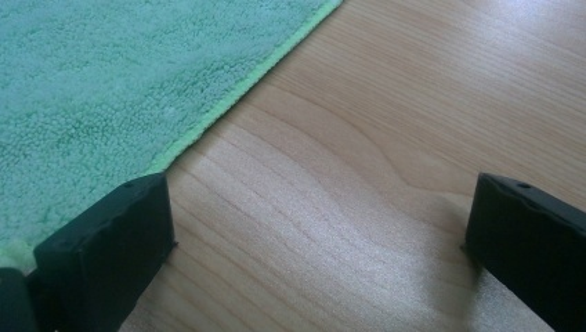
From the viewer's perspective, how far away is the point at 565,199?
10.3 cm

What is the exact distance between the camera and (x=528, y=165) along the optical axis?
0.357 ft

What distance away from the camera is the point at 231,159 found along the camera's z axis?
0.11 m

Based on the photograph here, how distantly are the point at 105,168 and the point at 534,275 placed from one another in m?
0.12

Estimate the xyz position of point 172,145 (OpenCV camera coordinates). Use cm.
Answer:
(-4.4, -0.7, 11.0)

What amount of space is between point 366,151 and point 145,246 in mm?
78

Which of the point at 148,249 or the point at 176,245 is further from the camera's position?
the point at 176,245

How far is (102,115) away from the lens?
10.2cm

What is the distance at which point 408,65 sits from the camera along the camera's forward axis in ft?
0.42

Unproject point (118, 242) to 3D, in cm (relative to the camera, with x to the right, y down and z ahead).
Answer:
(-3.7, 1.6, 6.3)

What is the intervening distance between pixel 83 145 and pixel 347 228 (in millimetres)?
90

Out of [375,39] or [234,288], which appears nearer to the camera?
[234,288]

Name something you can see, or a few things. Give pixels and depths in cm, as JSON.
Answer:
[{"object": "cloth", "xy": [104, 76], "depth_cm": 12.2}]

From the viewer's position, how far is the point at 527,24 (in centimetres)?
14.1

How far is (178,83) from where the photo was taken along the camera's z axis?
0.12 metres

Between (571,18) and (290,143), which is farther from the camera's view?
(571,18)

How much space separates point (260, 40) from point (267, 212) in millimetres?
80

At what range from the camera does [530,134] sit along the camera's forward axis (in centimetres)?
11.4
